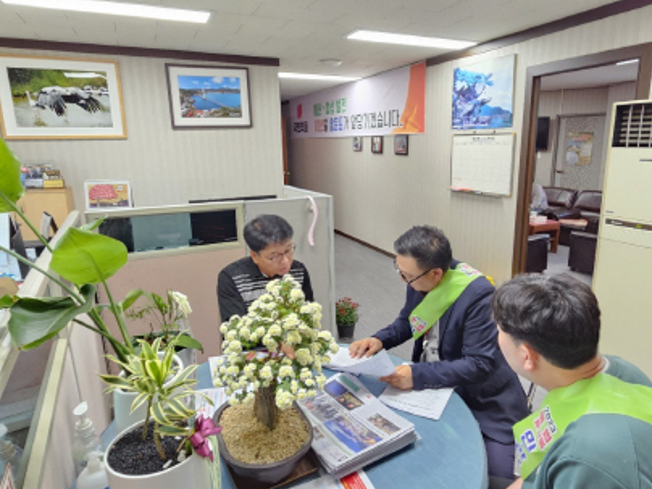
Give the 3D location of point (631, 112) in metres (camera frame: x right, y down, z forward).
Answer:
(1.88, -0.81, 2.58)

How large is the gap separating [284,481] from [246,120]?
176 inches

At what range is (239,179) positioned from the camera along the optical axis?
512 cm

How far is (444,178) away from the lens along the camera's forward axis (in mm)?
4892

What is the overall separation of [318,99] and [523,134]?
4845 mm

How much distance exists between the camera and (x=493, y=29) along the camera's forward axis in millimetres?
3637

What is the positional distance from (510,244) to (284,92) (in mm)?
5613

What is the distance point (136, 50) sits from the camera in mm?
4458

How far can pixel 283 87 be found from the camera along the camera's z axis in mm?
7521

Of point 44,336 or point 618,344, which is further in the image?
point 618,344

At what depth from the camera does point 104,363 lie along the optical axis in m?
2.23

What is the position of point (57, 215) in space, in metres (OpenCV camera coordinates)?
(-2.33, -0.25, 4.02)

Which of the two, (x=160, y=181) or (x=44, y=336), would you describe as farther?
(x=160, y=181)

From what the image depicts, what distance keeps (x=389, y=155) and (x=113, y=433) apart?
16.9 ft

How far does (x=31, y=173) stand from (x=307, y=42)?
109 inches

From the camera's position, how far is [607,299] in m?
2.81

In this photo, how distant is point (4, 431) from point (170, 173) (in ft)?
14.0

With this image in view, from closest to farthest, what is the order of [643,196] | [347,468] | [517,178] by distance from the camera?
1. [347,468]
2. [643,196]
3. [517,178]

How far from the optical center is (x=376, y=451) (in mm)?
1102

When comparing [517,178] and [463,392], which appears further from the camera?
[517,178]

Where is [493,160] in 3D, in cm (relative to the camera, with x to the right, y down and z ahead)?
(161, -80, 412)

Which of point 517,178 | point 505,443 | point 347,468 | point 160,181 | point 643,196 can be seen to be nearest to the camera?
point 347,468

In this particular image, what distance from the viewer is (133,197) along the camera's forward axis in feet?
15.5
